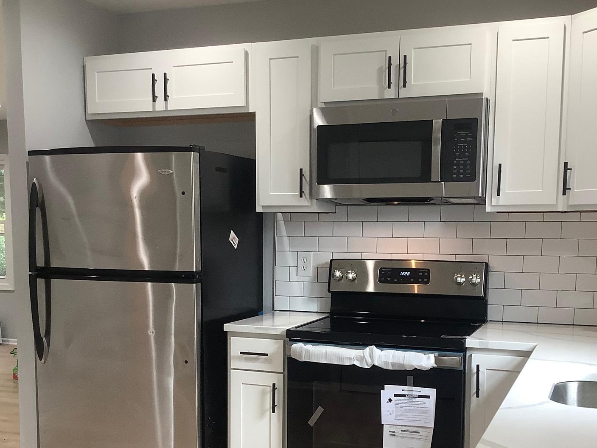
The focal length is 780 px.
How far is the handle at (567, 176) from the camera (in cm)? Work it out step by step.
Edge pixels: (567, 161), (564, 195)
Real size ≈ 13.7 cm
Apparent size = sqrt((567 - 564)^2 + (195 - 161)^2) = 34 px
Depth = focal length * real size / apparent size = 780 * 13.7 / 34 = 314.3 cm
